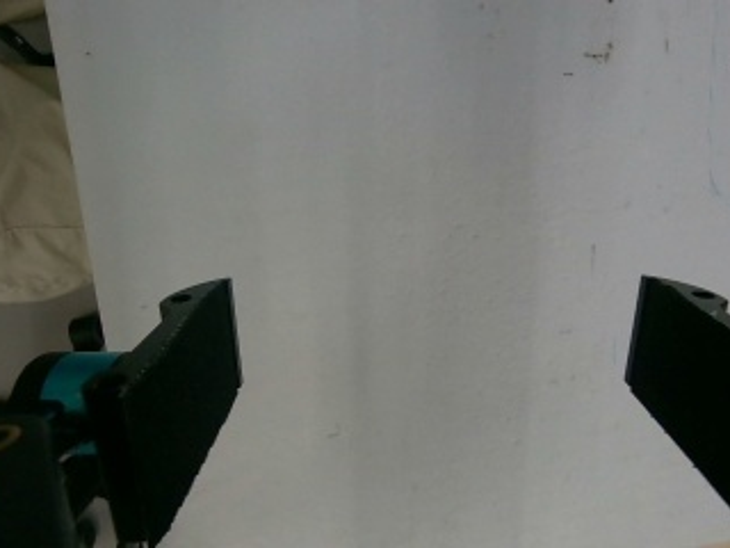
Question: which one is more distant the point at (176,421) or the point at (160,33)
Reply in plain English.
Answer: The point at (160,33), it's more distant.

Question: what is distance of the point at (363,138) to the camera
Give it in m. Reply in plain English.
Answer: It's roughly 0.224 metres from the lens.

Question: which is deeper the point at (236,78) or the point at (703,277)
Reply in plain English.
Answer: I think the point at (703,277).

